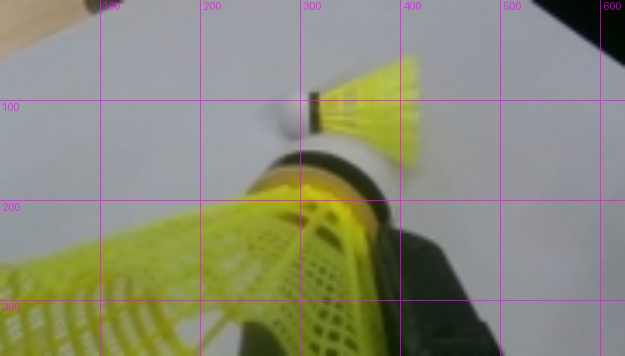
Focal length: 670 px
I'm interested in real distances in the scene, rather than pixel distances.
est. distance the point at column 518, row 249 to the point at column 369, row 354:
336 millimetres
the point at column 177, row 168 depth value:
379 millimetres
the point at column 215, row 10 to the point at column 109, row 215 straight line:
176 millimetres
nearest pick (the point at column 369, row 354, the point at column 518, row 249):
The point at column 369, row 354
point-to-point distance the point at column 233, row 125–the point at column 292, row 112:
37 millimetres
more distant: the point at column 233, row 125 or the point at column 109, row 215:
The point at column 233, row 125
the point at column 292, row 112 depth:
398 millimetres
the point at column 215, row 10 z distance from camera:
460 millimetres
